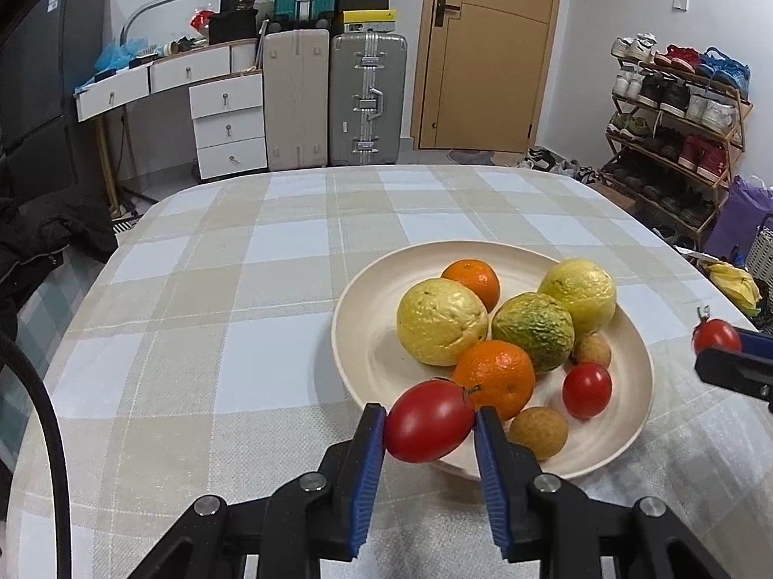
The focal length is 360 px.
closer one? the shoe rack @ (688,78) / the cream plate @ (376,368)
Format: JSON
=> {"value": "cream plate"}
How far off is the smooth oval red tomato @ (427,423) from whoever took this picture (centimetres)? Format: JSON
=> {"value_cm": 11.0}
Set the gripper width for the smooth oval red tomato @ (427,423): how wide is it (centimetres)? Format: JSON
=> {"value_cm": 3.4}
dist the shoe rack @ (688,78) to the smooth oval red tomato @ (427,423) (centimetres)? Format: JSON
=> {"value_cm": 202.8}
